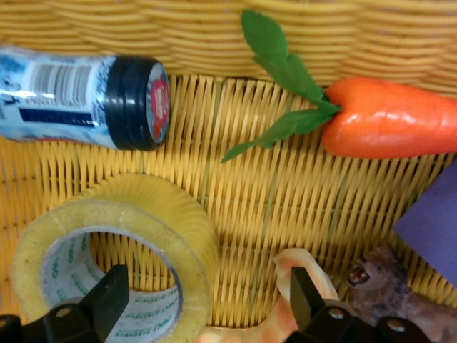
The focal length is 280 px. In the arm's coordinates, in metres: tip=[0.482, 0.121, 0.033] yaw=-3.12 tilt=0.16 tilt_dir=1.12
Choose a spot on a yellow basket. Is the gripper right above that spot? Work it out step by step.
Yellow basket: pixel (293, 194)
Going straight down, the gripper lands at: (212, 273)
Error right in the image ≈ 0.051 m
Error up in the image ≈ 0.039 m
Image right, in the arm's axes = (cos(yaw), sin(yaw)) = (cos(-3.12), sin(-3.12)) = (-1.000, -0.022)
Image up, in the arm's axes = (-sin(yaw), cos(yaw)) = (0.022, -1.000)
Move = error right × image right + error up × image up = 0.051 × (-1.000, -0.022) + 0.039 × (0.022, -1.000) = (-0.050, -0.040) m
Goal = tip + move = (0.482, 0.121) + (-0.050, -0.040) = (0.432, 0.081) m
Distance to move = √((-0.050)² + (-0.040)²) = 0.064 m
Lined up (within 0.02 m)? 0.064 ≥ 0.02, so no
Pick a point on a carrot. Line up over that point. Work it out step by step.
Carrot: pixel (388, 119)
Going straight down, the gripper lands at: (212, 273)
Error right in the image ≈ 0.087 m
Error up in the image ≈ 0.090 m
Image right, in the arm's axes = (cos(yaw), sin(yaw)) = (cos(-3.12), sin(-3.12)) = (-1.000, -0.022)
Image up, in the arm's axes = (-sin(yaw), cos(yaw)) = (0.022, -1.000)
Move = error right × image right + error up × image up = 0.087 × (-1.000, -0.022) + 0.090 × (0.022, -1.000) = (-0.085, -0.092) m
Goal = tip + move = (0.482, 0.121) + (-0.085, -0.092) = (0.397, 0.029) m
Distance to move = √((-0.085)² + (-0.092)²) = 0.125 m
Lined up already (within 0.02 m)? 0.125 ≥ 0.02, so no
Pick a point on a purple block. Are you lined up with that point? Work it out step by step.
Purple block: pixel (427, 226)
Going straight down, the gripper lands at: (212, 273)
Error right in the image ≈ 0.122 m
Error up in the image ≈ 0.029 m
Image right, in the arm's axes = (cos(yaw), sin(yaw)) = (cos(-3.12), sin(-3.12)) = (-1.000, -0.022)
Image up, in the arm's axes = (-sin(yaw), cos(yaw)) = (0.022, -1.000)
Move = error right × image right + error up × image up = 0.122 × (-1.000, -0.022) + 0.029 × (0.022, -1.000) = (-0.121, -0.032) m
Goal = tip + move = (0.482, 0.121) + (-0.121, -0.032) = (0.361, 0.089) m
Distance to move = √((-0.121)² + (-0.032)²) = 0.125 m
Lined up (within 0.02 m)? 0.125 ≥ 0.02, so no
